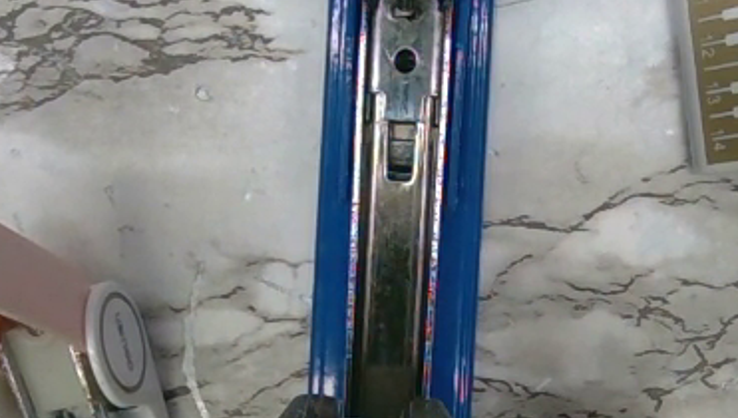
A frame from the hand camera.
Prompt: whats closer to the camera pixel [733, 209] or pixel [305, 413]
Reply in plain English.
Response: Looks like pixel [305, 413].

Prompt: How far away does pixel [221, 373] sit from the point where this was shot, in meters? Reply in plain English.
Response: Maybe 0.190m.

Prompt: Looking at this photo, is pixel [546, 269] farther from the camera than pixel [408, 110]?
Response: Yep.

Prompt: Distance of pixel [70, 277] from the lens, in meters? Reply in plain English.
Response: About 0.166m.

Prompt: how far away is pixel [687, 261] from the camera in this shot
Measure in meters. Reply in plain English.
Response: I'd say 0.178m.

